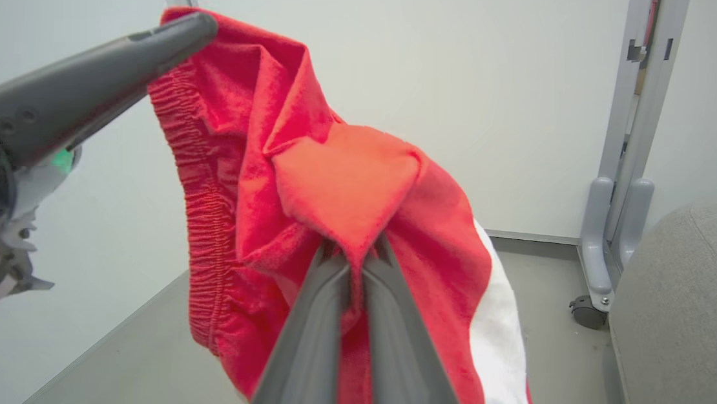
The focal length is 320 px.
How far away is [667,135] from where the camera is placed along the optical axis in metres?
0.584

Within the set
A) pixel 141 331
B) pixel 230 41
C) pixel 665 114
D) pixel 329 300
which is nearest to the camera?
pixel 329 300

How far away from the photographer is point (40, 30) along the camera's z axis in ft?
1.627

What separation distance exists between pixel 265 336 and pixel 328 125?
0.326 feet

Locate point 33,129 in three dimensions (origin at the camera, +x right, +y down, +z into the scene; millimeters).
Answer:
(-104, -23, 91)

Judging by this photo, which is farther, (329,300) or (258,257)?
(258,257)

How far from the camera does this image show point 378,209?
9.2 centimetres

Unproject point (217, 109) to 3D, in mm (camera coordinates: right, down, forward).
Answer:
(-66, -43, 142)

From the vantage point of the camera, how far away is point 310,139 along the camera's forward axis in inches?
5.21

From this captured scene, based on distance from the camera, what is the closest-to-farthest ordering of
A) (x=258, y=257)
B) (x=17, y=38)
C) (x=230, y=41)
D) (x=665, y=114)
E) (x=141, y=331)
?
(x=258, y=257)
(x=230, y=41)
(x=17, y=38)
(x=665, y=114)
(x=141, y=331)

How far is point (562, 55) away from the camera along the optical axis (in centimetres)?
58.6

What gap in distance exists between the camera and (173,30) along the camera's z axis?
0.372 feet

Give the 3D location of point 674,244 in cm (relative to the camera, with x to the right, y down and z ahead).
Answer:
(37.9, 5.1, 38.7)

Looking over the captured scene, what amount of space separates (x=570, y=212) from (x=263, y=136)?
2.564ft

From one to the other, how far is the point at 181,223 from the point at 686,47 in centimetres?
109.4

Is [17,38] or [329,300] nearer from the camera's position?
[329,300]

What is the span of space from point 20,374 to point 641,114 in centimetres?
126.7

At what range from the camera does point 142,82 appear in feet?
0.360

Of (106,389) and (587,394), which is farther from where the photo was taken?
(106,389)

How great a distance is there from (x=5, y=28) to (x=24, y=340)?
563 millimetres

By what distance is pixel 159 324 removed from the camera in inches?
31.33

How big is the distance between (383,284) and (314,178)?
0.047m

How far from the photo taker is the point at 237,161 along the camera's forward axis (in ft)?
0.472
